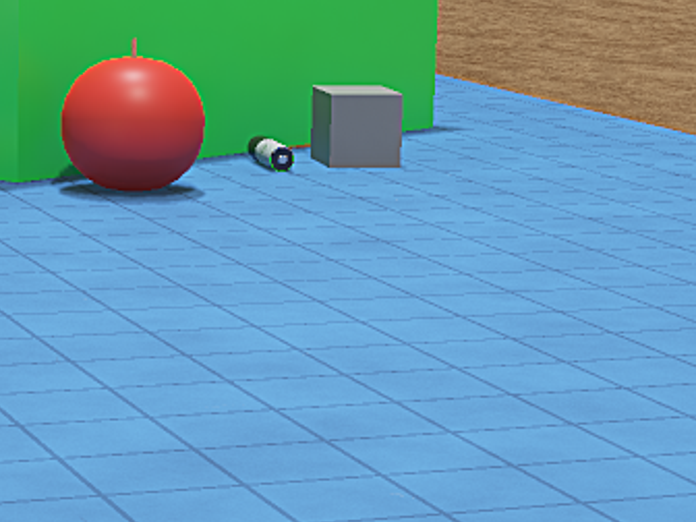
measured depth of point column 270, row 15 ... 4.8 ft
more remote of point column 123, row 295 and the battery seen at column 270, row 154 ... the battery seen at column 270, row 154
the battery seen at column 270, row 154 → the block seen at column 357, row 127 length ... 0.2 ft
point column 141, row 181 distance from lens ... 4.2 ft
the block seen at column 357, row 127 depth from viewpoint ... 4.6 ft
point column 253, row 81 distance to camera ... 4.8 ft
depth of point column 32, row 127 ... 4.3 ft
